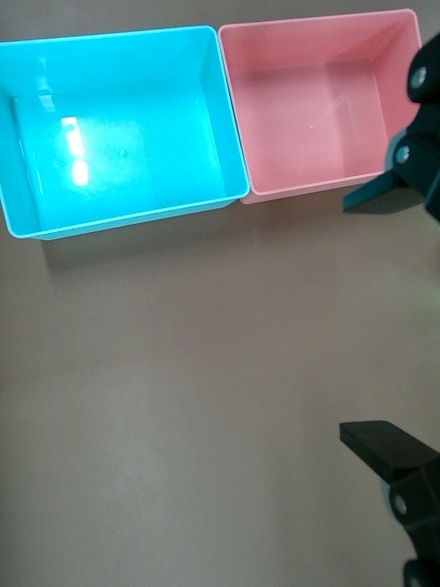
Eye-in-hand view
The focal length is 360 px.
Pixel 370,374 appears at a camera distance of 64.4 cm.
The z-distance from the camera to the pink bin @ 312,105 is 62.5 cm.
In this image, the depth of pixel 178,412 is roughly 58.3 cm.
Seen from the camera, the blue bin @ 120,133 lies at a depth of 56.9 cm.
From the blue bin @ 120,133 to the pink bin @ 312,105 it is 33.7 cm.
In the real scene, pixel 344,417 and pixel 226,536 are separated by 28.6 cm, point to point.
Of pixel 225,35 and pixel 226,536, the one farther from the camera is pixel 226,536.
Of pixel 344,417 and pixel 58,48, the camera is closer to pixel 58,48.
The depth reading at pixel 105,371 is 56.2 cm.
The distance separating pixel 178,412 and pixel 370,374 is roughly 35.2 cm.
